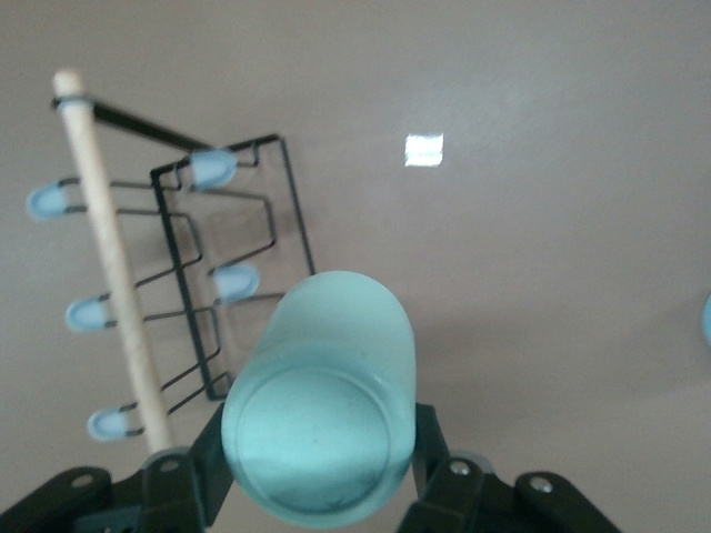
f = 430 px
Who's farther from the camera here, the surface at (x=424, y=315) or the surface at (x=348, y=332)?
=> the surface at (x=424, y=315)
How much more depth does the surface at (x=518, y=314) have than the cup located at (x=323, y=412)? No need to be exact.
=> approx. 26cm
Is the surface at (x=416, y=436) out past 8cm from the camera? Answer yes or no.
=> yes
